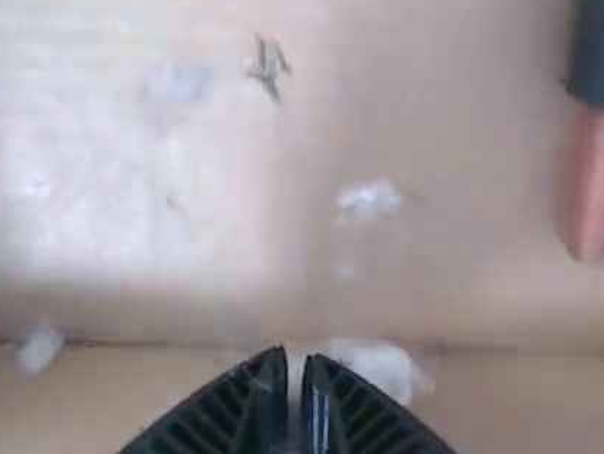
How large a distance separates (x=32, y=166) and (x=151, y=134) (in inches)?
0.99

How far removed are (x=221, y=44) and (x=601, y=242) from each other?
8.2 centimetres

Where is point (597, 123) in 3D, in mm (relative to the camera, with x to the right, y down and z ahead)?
(54, -19, 119)

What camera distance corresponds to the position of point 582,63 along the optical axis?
0.12 meters

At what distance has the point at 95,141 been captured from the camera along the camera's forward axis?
13.3 cm

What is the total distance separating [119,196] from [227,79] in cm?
3.2

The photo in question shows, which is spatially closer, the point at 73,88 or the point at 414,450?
the point at 414,450

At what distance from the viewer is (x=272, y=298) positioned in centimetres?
14.4

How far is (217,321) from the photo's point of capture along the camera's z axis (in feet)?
0.47

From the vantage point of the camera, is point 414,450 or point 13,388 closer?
point 414,450

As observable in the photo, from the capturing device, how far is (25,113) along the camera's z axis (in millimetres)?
132

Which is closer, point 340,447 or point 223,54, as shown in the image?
point 340,447

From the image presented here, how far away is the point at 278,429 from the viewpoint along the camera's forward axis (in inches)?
4.67

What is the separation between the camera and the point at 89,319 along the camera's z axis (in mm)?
145

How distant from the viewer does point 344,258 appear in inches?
5.49

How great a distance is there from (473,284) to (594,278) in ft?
0.08

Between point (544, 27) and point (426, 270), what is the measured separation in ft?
0.17

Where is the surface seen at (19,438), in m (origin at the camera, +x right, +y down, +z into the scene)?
(-0.053, 0.040, 0.126)

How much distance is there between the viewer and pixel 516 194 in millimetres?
131

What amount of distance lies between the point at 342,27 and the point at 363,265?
0.05 meters

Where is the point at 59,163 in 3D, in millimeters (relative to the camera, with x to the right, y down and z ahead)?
(-48, -12, 136)
